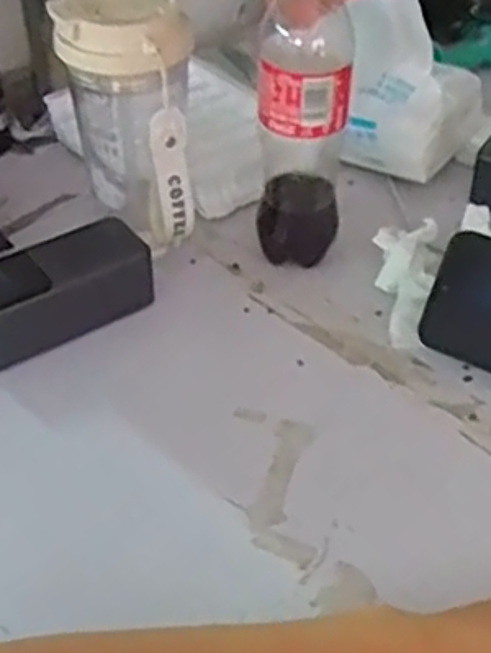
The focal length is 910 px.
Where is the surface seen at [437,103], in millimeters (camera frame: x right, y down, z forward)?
(153, -176, 727)

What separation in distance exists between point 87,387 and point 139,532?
11.8 cm

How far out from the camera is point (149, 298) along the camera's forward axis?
25.36 inches

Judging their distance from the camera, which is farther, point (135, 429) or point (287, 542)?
point (135, 429)

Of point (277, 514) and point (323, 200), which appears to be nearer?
point (277, 514)

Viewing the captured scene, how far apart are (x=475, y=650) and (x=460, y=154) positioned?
1.536 feet

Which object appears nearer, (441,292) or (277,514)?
(277,514)

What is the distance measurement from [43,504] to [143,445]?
69 mm

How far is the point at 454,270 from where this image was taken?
0.594 meters

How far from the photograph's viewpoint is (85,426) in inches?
22.34

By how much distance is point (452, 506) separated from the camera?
1.742ft

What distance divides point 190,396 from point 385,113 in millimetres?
295

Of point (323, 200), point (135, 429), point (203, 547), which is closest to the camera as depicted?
point (203, 547)

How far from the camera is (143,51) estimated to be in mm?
573

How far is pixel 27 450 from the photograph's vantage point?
0.548 meters

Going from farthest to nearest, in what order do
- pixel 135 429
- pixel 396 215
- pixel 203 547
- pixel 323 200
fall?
pixel 396 215 > pixel 323 200 > pixel 135 429 > pixel 203 547

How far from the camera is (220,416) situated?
22.53 inches

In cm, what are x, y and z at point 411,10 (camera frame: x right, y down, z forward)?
(12.5, -23.5, 69.1)

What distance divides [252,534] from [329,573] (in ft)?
0.160

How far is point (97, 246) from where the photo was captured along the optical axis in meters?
0.632

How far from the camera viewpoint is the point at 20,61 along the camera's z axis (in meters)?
0.851

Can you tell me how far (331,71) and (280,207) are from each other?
108 mm

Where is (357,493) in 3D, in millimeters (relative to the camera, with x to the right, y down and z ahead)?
(66, 99, 535)
